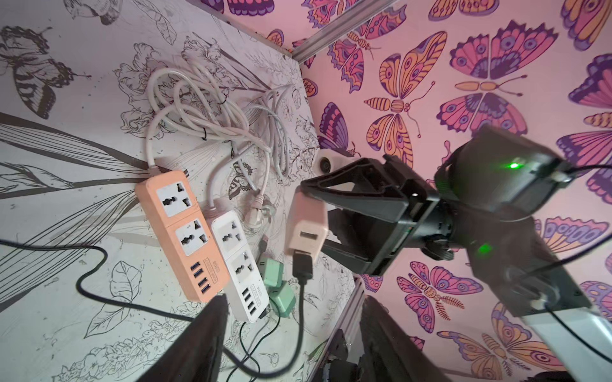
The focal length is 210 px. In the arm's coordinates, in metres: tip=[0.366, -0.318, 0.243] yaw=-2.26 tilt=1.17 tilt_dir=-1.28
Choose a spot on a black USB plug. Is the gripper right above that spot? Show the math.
Black USB plug: at (302, 264)
Going straight down, the gripper lands at: (118, 294)
Offset right in the image ~ 0.045 m
Offset up in the image ~ 0.021 m
Image right, in the arm's axes = (cos(yaw), sin(yaw)) = (cos(-2.26), sin(-2.26)) = (-0.636, -0.772)
Image up, in the arm's axes = (-sin(yaw), cos(yaw)) = (0.772, -0.636)
Move = offset right * image right + offset up * image up = 0.045 * (-0.636, -0.772) + 0.021 * (0.772, -0.636) = (-0.012, -0.048) m
New position = tip + move = (0.366, -0.318) + (-0.012, -0.048) = (0.354, -0.366) m
Distance to move = sqrt((-0.012)**2 + (-0.048)**2) = 0.049 m
Lined up (within 0.02 m)? 0.049 >= 0.02, so no
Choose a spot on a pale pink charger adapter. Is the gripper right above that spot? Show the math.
Pale pink charger adapter: at (306, 228)
Going straight down, the gripper lands at: (118, 294)
Offset right in the image ~ 0.038 m
Offset up in the image ~ 0.044 m
Image right, in the arm's axes = (cos(yaw), sin(yaw)) = (cos(-2.26), sin(-2.26)) = (-0.636, -0.772)
Image up, in the arm's axes = (-sin(yaw), cos(yaw)) = (0.772, -0.636)
Move = offset right * image right + offset up * image up = 0.038 * (-0.636, -0.772) + 0.044 * (0.772, -0.636) = (0.010, -0.057) m
New position = tip + move = (0.366, -0.318) + (0.010, -0.057) = (0.376, -0.375) m
Distance to move = sqrt(0.010**2 + (-0.057)**2) = 0.058 m
Lined up (within 0.02 m)? 0.058 >= 0.02, so no
